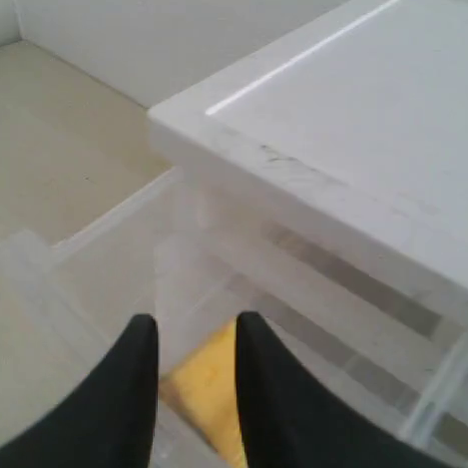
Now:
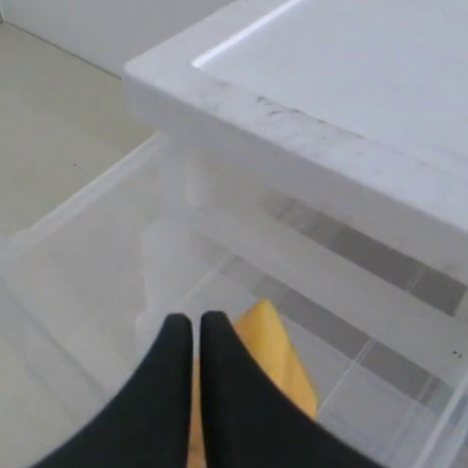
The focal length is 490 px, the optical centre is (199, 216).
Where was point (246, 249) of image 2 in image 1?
[249, 270]
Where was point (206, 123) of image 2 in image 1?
[217, 165]
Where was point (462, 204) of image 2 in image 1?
[426, 244]
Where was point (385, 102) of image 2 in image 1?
[370, 151]
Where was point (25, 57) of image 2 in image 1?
[43, 75]
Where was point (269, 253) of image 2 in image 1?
[269, 274]
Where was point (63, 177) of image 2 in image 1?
[78, 191]
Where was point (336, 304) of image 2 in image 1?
[326, 321]
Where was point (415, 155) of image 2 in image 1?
[392, 199]
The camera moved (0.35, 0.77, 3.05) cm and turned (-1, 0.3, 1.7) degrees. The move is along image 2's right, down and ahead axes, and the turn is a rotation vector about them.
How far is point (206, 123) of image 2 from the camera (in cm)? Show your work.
Match in image 1: (217, 165)
Lens distortion: small
Corrected for the turn = (217, 165) rotated by (1, -0.3, -1.7) degrees = (213, 156)
Disparity in y = 156 - 123 = 33 px
Pixels from centre = 156 - 216 = -60 px
Depth = (focal length * move down - pixels from centre * move ahead) / disparity = (490 * 0.77 - (-60) * 3.05) / 33 = (377.3 - (-183)) / 33 = 560.3 / 33 = 17.0 cm
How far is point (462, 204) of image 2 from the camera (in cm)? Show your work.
Match in image 1: (426, 244)
Lens distortion: small
Corrected for the turn = (426, 244) rotated by (1, -0.3, -1.7) degrees = (423, 229)
Disparity in x = 423 - 462 = -39 px
Pixels from centre = 423 - 199 = 224 px
Depth = (focal length * move right - pixels from centre * move ahead) / disparity = (490 * 0.35 - 224 * 3.05) / (-39) = (171.5 - 683.2) / (-39) = -511.7 / (-39) = 13.1 cm
